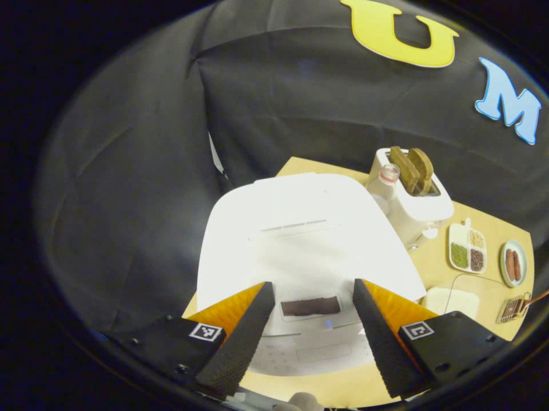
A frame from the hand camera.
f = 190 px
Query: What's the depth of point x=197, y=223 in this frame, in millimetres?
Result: 855
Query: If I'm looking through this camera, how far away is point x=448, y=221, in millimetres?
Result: 401
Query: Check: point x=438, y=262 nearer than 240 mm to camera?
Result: no
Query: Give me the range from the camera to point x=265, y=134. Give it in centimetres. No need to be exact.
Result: 65
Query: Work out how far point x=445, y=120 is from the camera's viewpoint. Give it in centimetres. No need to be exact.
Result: 30
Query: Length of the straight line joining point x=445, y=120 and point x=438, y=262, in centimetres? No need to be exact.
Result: 49
